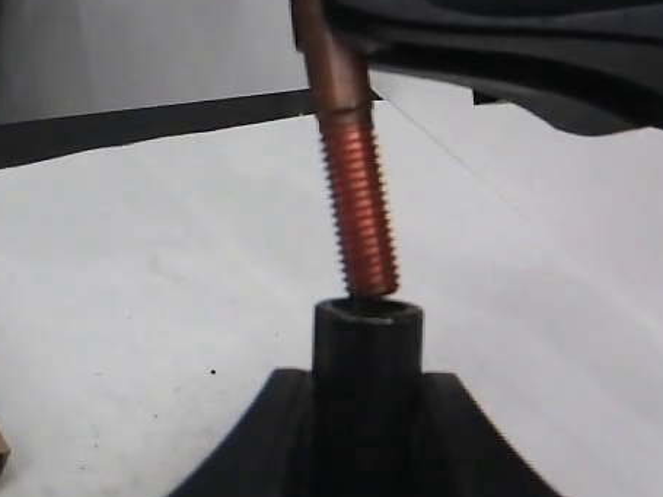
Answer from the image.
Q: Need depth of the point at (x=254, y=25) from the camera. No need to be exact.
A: Around 102 centimetres.
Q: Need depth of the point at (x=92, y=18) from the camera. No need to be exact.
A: Around 127 centimetres.
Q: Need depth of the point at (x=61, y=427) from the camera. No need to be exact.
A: Around 40 centimetres.
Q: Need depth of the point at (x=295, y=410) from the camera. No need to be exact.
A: Around 10 centimetres.
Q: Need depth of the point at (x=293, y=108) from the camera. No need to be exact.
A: Around 79 centimetres.
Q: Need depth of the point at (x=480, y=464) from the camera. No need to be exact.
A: Around 9 centimetres.
